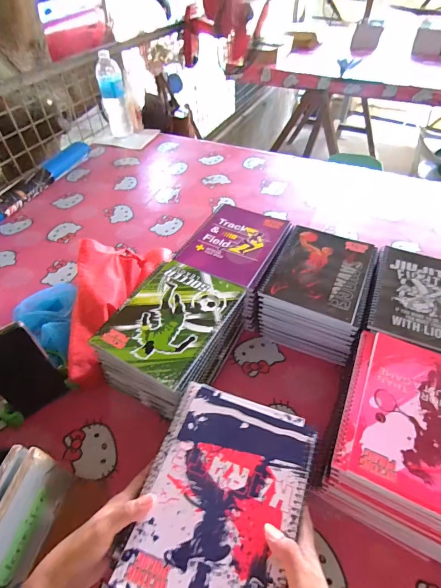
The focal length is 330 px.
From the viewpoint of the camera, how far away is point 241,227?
639 millimetres

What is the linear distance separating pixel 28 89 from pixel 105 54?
0.26 m

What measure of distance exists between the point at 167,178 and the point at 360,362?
781 millimetres

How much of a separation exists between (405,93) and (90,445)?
74.78 inches

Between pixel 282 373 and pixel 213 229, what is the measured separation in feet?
0.96

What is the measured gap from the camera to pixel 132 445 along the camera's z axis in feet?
1.73

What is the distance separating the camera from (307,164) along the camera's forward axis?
103.7 centimetres

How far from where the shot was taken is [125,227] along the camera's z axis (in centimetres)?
84.7

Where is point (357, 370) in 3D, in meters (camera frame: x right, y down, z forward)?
(0.183, 0.102, 0.439)

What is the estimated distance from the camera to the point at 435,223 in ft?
2.73

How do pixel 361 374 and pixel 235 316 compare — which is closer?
pixel 361 374

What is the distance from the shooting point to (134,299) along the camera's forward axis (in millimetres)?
520

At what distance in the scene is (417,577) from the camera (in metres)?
0.38

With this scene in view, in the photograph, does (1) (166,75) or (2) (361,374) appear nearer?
(2) (361,374)

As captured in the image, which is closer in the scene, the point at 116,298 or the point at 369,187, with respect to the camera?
the point at 116,298

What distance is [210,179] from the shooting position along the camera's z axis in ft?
3.21

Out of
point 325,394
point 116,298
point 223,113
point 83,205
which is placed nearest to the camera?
point 325,394

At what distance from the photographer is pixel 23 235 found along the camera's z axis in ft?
2.72

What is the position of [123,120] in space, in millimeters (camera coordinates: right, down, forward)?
(-336, -599, 1140)

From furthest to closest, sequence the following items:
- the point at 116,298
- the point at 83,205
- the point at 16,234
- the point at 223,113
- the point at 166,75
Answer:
1. the point at 223,113
2. the point at 166,75
3. the point at 83,205
4. the point at 16,234
5. the point at 116,298

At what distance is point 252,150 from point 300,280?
2.362ft

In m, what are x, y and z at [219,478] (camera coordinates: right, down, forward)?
(-0.001, 0.196, 0.350)

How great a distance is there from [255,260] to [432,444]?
35.7cm
